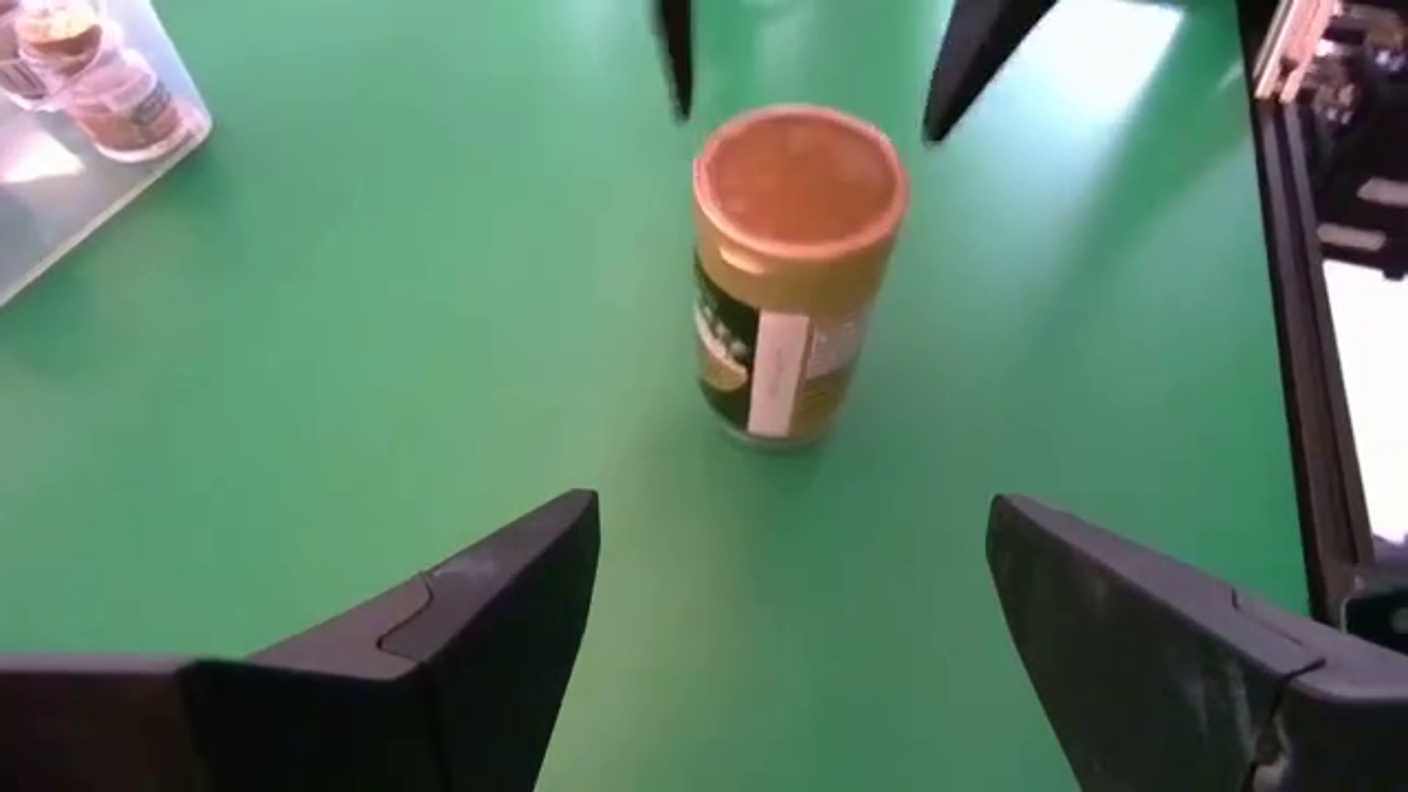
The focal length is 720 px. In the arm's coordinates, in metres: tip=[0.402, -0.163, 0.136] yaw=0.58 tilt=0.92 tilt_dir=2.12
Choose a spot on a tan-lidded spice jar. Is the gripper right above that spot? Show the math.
Tan-lidded spice jar: pixel (797, 278)
Where the gripper would land: (725, 702)
Gap right in the picture ≈ 0.014 m
Gap up in the picture ≈ 0.087 m
Picture right, in the arm's axes = (cos(yaw), sin(yaw)) = (cos(0.58), sin(0.58)) = (0.836, 0.548)
Picture up, in the arm's axes = (-sin(yaw), cos(yaw)) = (-0.548, 0.836)
Move = gap right × picture right + gap up × picture up = 0.014 × (0.836, 0.548) + 0.087 × (-0.548, 0.836) = (-0.036, 0.080) m
Target = tip + move = (0.402, -0.163) + (-0.036, 0.080) = (0.366, -0.083) m
Distance to move = √((-0.036)² + 0.080²) = 0.088 m
Lined up (within 0.02 m)? 0.088 ≥ 0.02, so no
